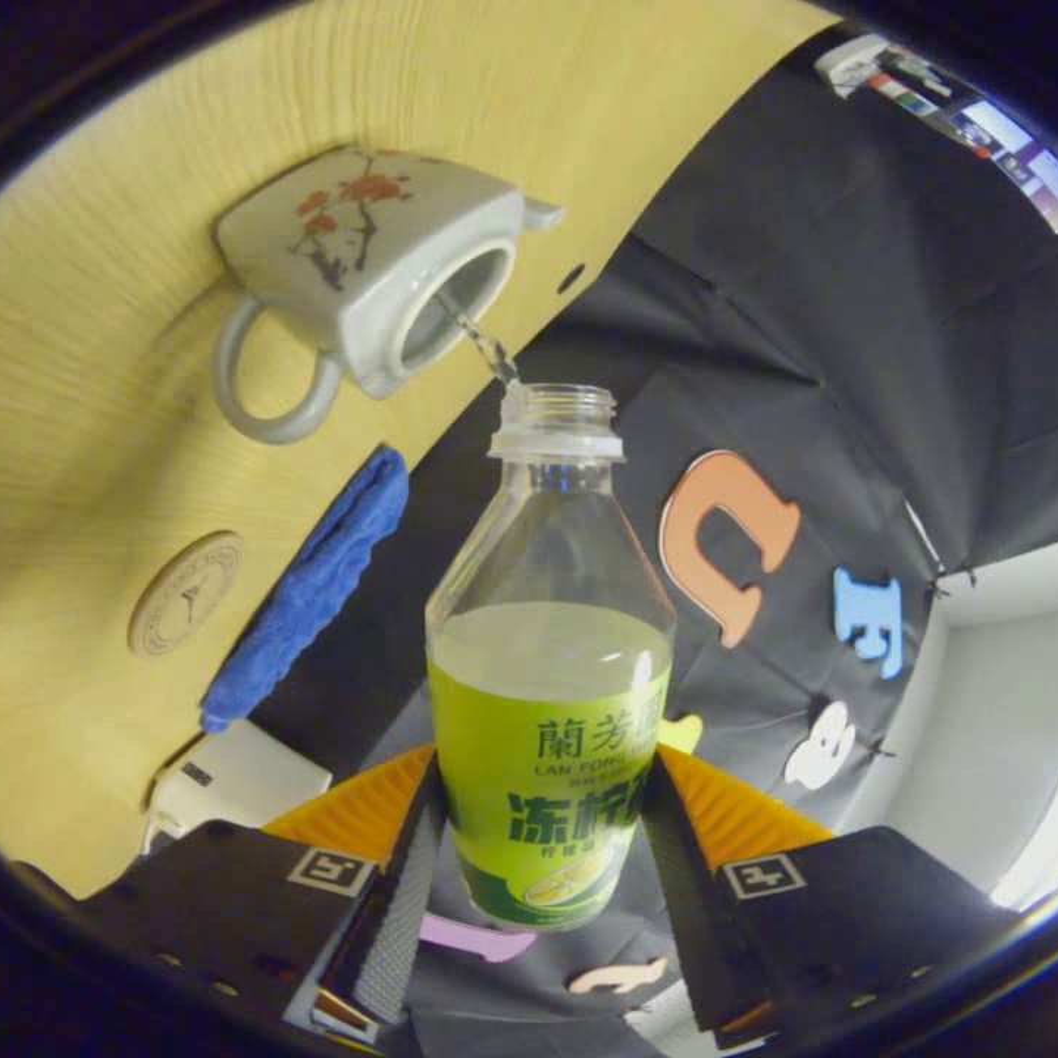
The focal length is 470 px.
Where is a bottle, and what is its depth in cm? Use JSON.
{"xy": [545, 612], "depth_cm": 9.8}
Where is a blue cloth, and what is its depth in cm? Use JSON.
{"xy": [318, 570], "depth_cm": 33.5}
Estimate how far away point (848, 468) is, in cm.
104.9
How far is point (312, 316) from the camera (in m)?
0.061
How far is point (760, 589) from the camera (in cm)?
87.4
